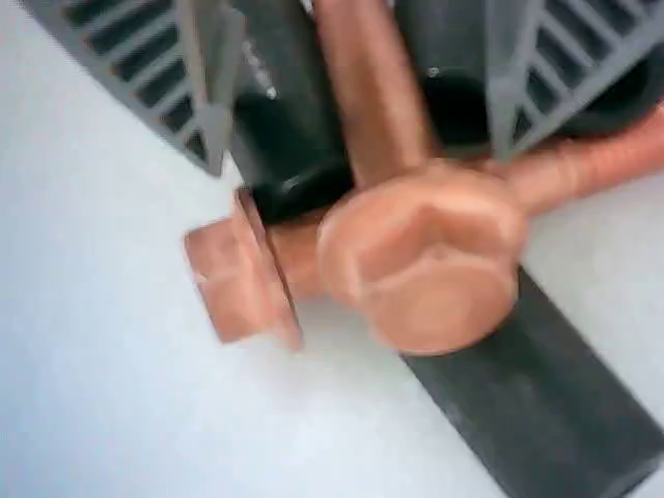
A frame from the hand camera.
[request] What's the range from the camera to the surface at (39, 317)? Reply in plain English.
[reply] I'd say 149 mm.
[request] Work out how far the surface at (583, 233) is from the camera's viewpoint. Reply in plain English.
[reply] Roughly 133 mm.
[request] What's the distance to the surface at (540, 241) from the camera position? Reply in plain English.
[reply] Somewhere near 134 mm.
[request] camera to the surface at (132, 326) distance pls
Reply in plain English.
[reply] Its depth is about 150 mm.
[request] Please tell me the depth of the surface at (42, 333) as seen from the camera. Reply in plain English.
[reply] 151 mm from the camera.
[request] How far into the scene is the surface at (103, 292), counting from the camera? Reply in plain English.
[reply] It's about 144 mm away.
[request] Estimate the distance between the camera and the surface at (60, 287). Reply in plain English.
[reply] Looks like 144 mm.
